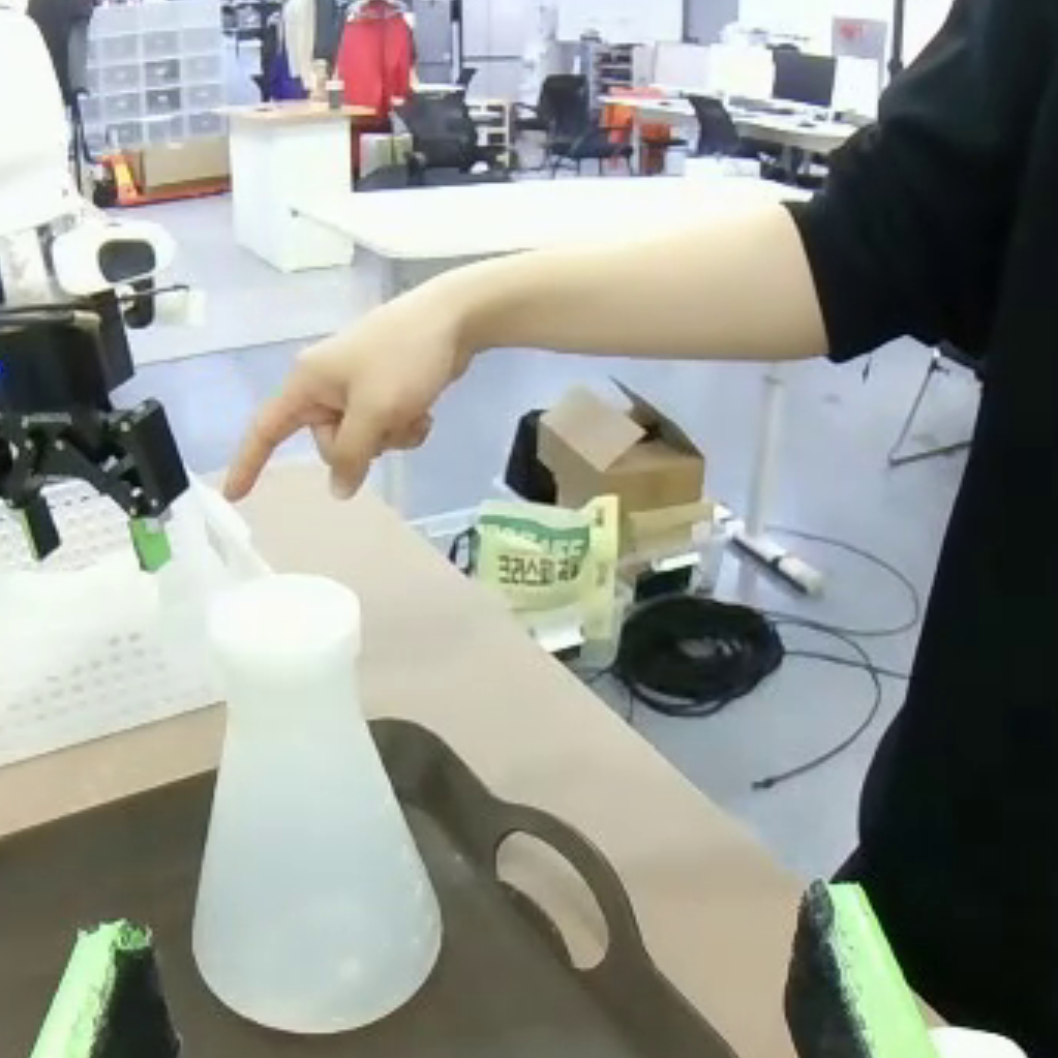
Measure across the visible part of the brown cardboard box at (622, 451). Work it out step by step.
Actual size ≈ 26.7 cm
Edges: (556, 482), (678, 426)
Apparent size = √((678 - 556)² + (482 - 426)²) = 134 px
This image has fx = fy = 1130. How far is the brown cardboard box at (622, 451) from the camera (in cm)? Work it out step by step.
Depth = focal length · actual size / apparent size = 1130 · 26.7 / 134 = 225.2 cm
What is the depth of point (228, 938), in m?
0.415
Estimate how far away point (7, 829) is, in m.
0.539
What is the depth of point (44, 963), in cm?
45.9
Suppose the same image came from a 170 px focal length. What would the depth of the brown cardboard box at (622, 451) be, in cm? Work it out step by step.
Depth = focal length · actual size / apparent size = 170 · 26.7 / 134 = 33.9 cm
